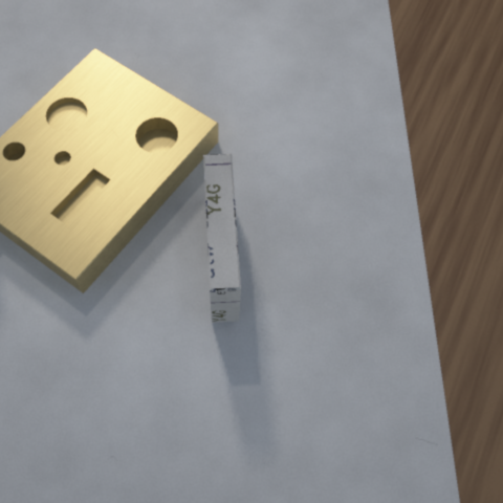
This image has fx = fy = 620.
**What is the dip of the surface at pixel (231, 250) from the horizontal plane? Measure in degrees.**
1

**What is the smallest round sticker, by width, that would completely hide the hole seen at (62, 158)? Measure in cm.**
0.9

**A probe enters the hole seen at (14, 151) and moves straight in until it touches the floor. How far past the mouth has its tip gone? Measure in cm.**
1.0

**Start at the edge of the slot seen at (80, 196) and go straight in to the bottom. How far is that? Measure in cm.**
0.5

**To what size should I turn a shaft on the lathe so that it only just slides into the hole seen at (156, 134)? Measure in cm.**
2.3

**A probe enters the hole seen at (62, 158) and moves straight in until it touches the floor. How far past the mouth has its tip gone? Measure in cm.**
0.5

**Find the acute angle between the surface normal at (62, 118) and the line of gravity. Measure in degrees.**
0

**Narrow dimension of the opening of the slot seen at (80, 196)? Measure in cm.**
1.2

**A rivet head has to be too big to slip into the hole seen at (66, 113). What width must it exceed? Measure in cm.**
2.3

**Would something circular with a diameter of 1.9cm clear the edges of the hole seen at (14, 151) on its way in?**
no

